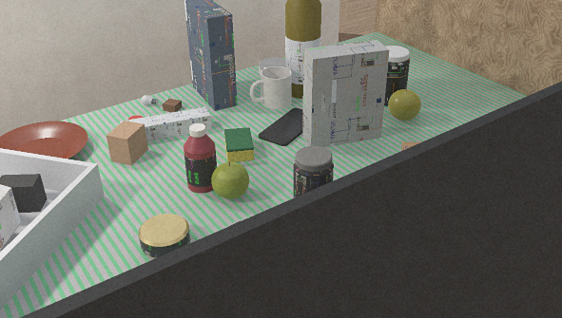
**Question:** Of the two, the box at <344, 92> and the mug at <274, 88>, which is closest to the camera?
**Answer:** The box.

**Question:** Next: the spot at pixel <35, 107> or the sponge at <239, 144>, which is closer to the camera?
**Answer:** The sponge at <239, 144>.

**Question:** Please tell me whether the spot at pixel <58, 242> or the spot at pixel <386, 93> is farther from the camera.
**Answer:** The spot at pixel <386, 93>.

